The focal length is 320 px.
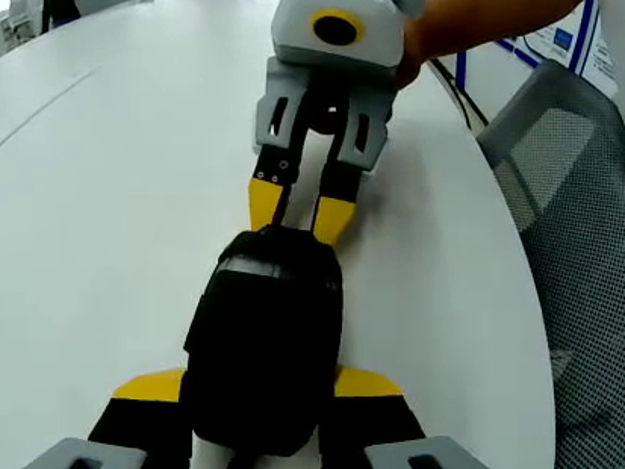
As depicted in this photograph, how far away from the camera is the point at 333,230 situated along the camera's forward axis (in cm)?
19.4

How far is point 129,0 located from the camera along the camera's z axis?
1.03 m

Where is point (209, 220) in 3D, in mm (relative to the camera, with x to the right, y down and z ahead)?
(-74, -10, 222)

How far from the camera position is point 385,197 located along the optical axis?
0.27 metres

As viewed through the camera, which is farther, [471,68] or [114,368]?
[471,68]

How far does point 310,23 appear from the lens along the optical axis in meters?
0.14

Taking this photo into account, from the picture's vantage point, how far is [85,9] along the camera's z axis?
811 millimetres

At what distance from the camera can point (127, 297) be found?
6.69 inches

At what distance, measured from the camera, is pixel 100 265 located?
0.18 m

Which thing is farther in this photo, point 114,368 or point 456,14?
point 456,14

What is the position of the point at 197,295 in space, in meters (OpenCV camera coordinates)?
(-0.069, 0.038, 0.181)

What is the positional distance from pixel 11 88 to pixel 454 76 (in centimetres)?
321.0

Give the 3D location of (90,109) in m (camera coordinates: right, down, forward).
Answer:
(-0.275, -0.158, 0.307)

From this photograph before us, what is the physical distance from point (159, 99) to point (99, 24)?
762mm

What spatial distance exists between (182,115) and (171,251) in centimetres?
18.5

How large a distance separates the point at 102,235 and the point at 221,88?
10.11 inches

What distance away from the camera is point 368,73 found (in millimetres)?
176

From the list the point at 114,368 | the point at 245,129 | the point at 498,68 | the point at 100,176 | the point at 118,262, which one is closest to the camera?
the point at 114,368

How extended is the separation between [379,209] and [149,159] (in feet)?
0.68

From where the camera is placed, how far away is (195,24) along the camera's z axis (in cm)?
61.6

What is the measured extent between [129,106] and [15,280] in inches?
9.96

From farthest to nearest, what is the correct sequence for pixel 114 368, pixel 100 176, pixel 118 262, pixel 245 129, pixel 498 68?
pixel 498 68 → pixel 245 129 → pixel 100 176 → pixel 118 262 → pixel 114 368

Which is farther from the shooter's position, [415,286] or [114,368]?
[415,286]
